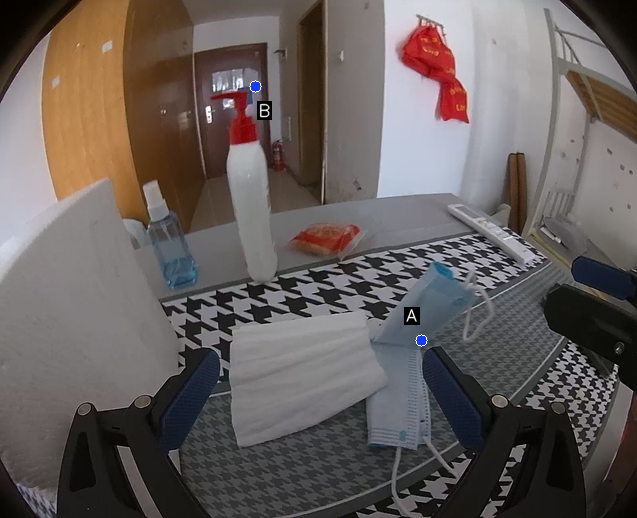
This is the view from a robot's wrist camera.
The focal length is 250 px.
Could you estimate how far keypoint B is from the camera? 257.6 cm
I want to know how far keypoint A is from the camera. 18.2 cm
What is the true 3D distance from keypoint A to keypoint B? 375.6 cm
